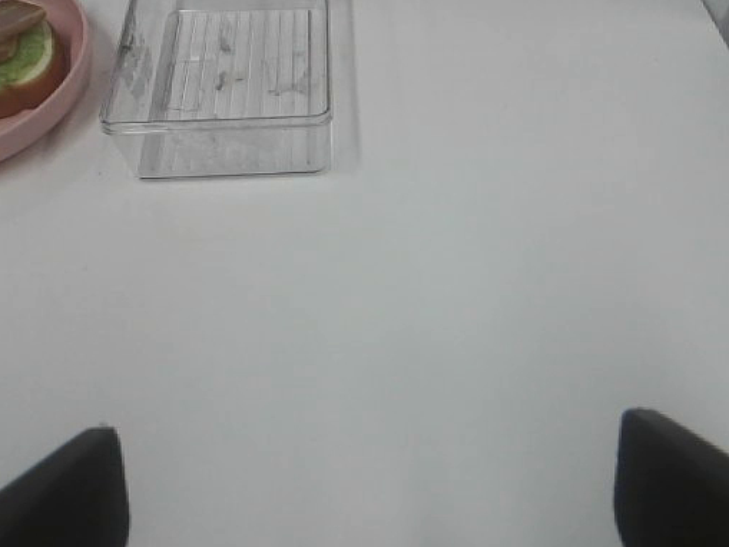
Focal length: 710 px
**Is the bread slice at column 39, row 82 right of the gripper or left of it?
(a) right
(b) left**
(b) left

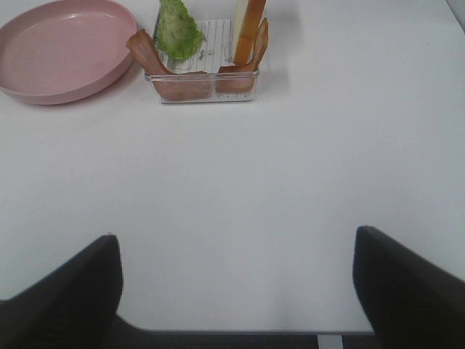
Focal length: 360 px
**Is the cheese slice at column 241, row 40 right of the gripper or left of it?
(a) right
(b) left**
(a) right

